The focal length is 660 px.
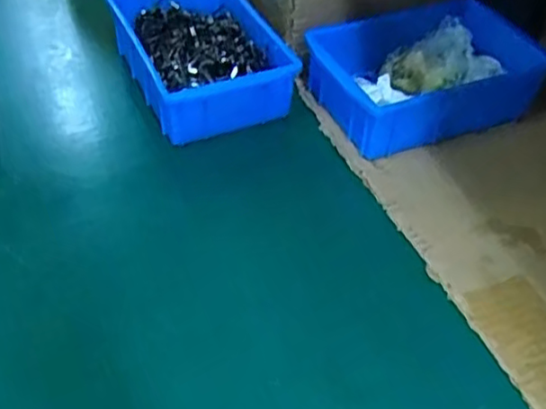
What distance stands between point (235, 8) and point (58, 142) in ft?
0.769

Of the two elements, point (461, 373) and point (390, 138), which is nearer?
point (461, 373)

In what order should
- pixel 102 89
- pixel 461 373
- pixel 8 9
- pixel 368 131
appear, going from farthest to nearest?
1. pixel 8 9
2. pixel 102 89
3. pixel 368 131
4. pixel 461 373

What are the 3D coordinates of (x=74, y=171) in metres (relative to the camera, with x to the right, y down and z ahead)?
(-0.178, -0.030, 0.580)

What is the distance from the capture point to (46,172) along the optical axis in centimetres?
57.8

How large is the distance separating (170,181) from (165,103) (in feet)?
0.221

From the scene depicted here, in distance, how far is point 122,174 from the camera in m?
0.580

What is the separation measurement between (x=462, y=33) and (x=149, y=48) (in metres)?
0.316

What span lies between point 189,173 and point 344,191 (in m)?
0.138

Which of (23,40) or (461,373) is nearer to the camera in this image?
(461,373)

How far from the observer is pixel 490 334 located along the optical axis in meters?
0.474

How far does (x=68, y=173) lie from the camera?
0.578 metres

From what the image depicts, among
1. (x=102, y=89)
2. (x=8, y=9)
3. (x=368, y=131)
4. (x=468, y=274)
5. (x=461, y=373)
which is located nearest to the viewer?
(x=461, y=373)

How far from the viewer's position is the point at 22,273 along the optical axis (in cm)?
49.6

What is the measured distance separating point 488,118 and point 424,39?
0.342 ft

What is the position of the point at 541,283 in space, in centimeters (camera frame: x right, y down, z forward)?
(20.2, 5.9, 50.7)

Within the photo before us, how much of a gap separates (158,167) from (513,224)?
12.04 inches

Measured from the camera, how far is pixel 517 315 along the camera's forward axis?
48.5cm

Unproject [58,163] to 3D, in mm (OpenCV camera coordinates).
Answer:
(-195, -38, 589)

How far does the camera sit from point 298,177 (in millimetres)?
581

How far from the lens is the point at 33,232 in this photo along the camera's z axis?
52.4 centimetres

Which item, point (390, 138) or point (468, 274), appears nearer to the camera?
point (468, 274)

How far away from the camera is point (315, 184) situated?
1.886 ft
